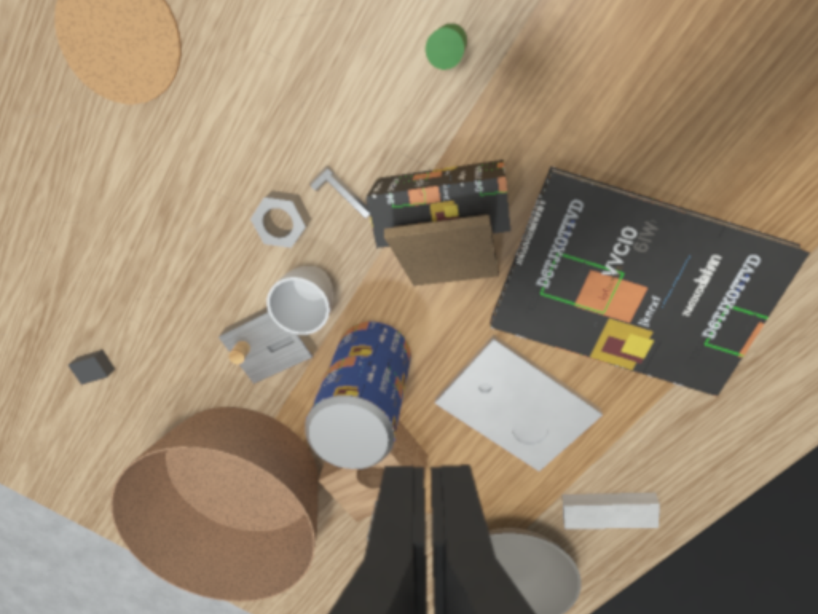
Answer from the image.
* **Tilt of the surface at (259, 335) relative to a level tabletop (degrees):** 0
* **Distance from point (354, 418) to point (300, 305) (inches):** 5.3
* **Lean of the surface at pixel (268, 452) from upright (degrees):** 11
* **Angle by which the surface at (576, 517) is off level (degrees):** 0
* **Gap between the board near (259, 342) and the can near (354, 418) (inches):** 0.8
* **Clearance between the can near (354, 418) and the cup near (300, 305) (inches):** 1.0
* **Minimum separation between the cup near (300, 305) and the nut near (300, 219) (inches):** 0.7
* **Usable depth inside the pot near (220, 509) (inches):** 2.9
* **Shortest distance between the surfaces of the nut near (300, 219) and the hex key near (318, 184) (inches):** 0.6
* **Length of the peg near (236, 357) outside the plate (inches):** 0.7
